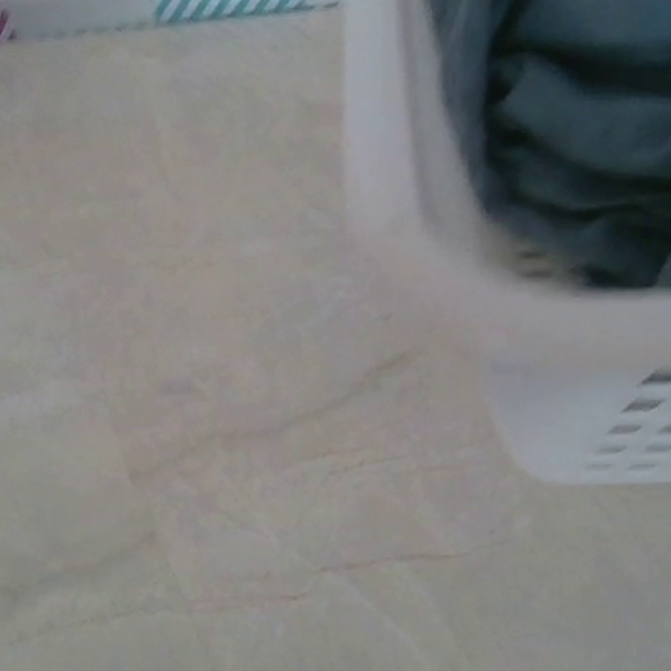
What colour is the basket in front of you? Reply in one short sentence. The basket is white.
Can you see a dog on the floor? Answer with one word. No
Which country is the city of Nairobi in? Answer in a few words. Kenya
Q: in the gripper's own frame, how should the end effector translate to align with the spot at x=651, y=90? right by 9.4 cm and up by 5.3 cm
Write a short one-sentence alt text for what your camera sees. A plastic laundry basket holding dark fabric stands on a pale, marble-patterned floor.
